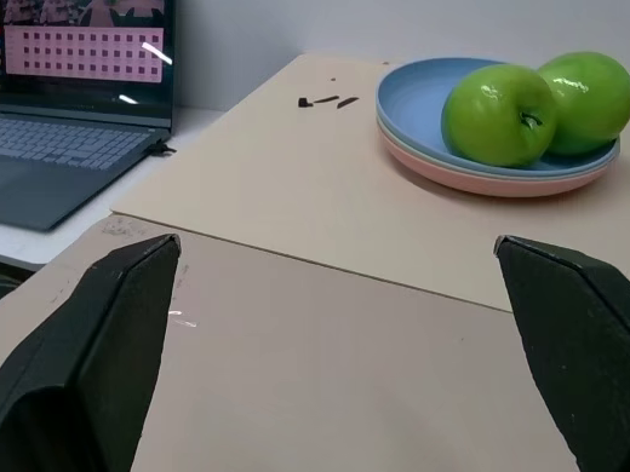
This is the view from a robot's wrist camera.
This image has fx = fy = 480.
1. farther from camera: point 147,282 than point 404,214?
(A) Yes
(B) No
(B) No
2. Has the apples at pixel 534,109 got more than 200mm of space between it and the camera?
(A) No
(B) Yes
(B) Yes
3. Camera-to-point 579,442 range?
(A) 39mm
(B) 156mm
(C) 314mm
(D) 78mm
(D) 78mm
